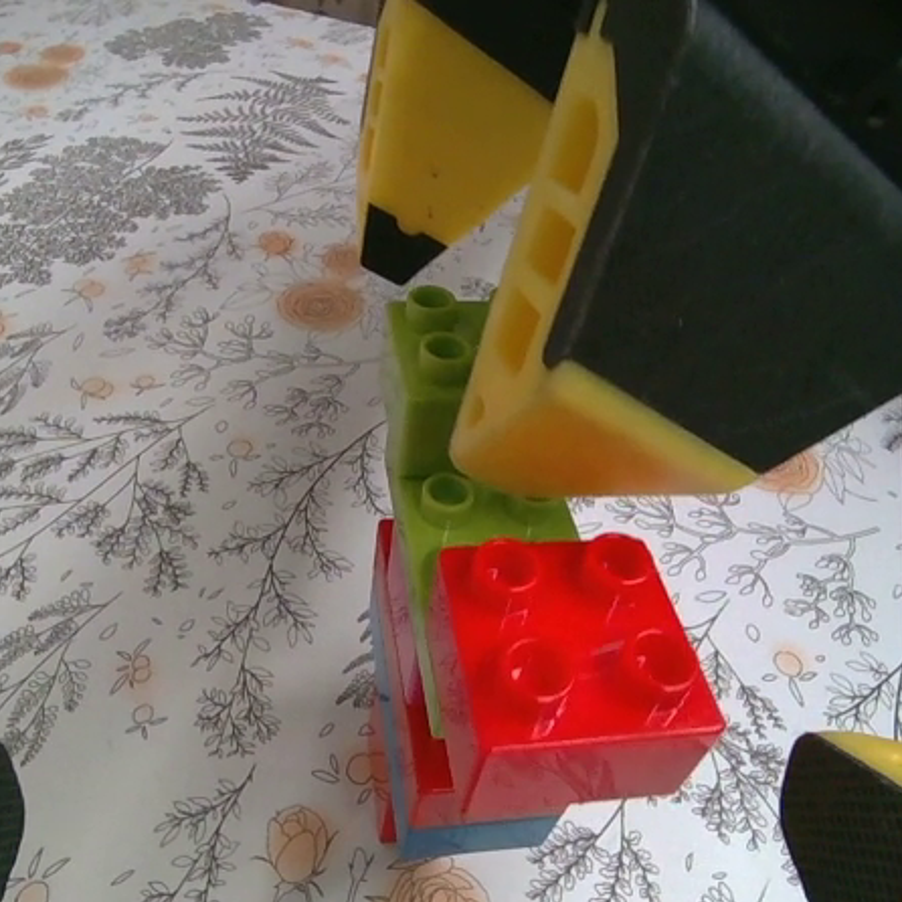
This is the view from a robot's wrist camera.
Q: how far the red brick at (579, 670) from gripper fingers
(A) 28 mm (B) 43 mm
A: (A)
